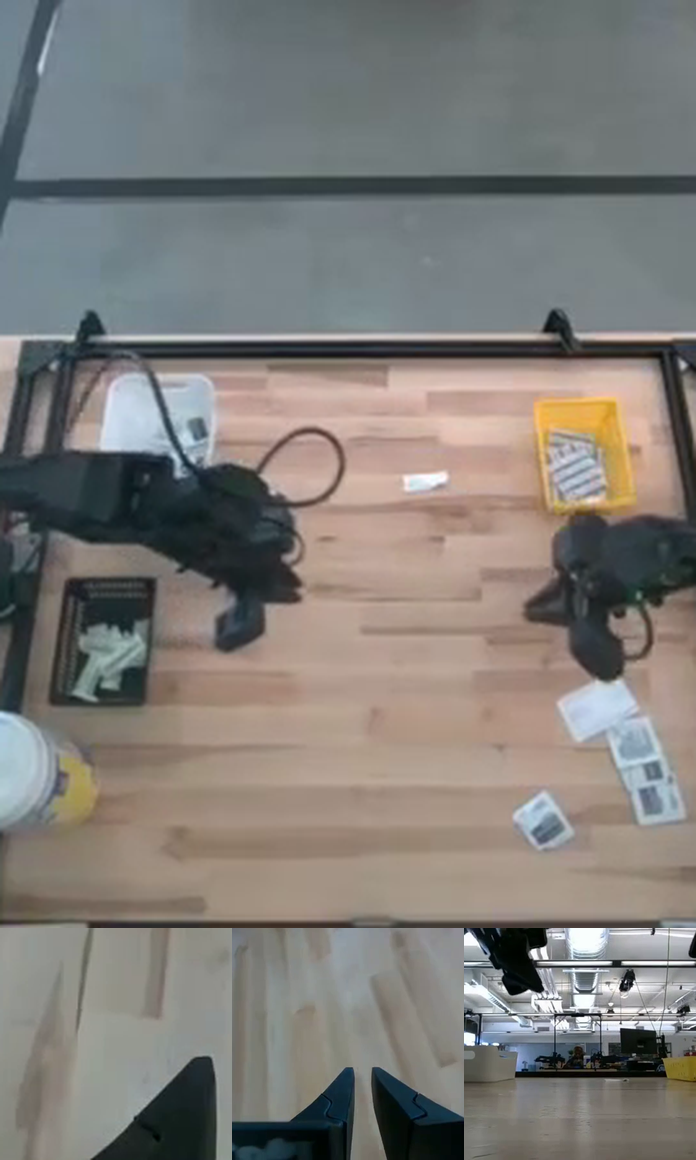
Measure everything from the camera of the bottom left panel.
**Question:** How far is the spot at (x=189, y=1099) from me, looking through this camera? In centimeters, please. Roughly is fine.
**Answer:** About 8 cm

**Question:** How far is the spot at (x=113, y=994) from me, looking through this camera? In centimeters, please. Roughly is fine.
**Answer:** About 28 cm

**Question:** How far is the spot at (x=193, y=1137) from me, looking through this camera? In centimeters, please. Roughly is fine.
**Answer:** About 7 cm

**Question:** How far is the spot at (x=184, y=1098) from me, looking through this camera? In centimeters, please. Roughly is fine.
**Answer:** About 9 cm

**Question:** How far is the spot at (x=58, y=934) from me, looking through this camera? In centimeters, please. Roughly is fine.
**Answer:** About 29 cm

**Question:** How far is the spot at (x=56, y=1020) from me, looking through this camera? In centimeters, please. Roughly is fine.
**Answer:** About 27 cm

